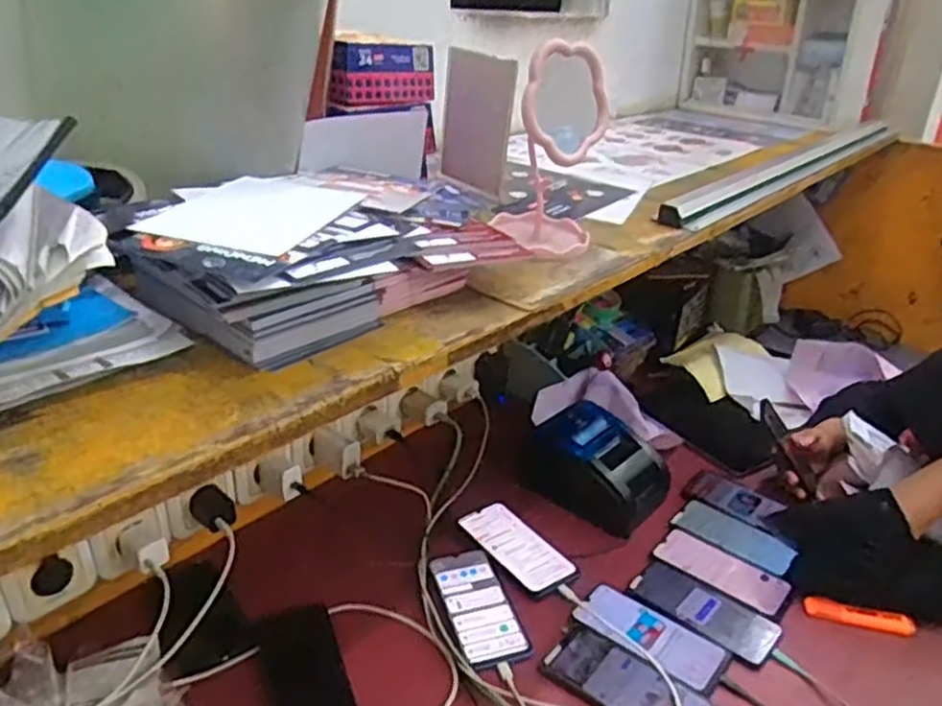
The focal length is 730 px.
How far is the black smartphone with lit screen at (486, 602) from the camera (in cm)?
84.7
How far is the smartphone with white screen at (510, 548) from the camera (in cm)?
92.7
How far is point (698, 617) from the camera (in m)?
0.849
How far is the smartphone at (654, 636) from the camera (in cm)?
81.7
